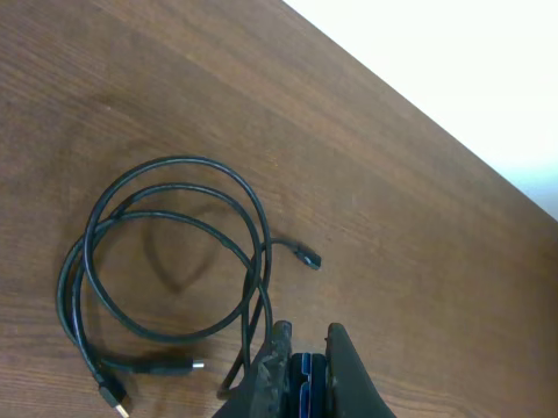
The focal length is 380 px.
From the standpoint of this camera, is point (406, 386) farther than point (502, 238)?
No

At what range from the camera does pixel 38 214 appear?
28.8 centimetres

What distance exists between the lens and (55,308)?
0.28 meters

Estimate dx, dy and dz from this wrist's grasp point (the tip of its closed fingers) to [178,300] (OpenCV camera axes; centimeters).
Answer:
(-9.2, 4.3, 23.2)

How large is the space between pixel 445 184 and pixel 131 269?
1.525 feet

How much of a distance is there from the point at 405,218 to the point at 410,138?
12.5 cm

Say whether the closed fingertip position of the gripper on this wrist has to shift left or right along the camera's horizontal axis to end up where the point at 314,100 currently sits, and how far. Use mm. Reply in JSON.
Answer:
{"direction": "right", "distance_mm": 35}

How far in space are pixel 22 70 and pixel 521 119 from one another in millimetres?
599

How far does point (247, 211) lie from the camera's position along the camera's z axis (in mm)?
370

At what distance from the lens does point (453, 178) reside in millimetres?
583

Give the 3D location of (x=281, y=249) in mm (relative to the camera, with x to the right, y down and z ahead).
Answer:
(4, 41, 389)

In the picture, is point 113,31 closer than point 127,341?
No

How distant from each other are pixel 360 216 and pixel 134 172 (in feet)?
0.86

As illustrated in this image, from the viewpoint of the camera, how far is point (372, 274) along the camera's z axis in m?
0.45

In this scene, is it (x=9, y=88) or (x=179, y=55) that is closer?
(x=9, y=88)

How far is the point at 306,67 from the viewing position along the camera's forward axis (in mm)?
454

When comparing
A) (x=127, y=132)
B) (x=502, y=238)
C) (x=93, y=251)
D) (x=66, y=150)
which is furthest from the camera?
(x=502, y=238)

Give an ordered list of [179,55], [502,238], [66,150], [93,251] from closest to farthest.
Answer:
[93,251] < [66,150] < [179,55] < [502,238]

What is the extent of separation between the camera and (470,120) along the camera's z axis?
22.06 inches

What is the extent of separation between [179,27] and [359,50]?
23.8cm

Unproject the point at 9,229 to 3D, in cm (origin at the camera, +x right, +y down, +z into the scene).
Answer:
(-18.4, 1.4, 27.8)

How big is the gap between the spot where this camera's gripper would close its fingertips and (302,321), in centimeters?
30.4

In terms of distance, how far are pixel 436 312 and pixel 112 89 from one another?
1.523ft

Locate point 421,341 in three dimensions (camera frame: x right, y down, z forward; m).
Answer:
(0.186, 0.174, 0.475)

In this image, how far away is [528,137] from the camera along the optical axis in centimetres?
56.1

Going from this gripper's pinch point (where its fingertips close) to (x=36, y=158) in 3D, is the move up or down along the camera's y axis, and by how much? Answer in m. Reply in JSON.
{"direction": "up", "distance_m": 0.071}

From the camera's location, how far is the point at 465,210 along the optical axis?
58.6 centimetres
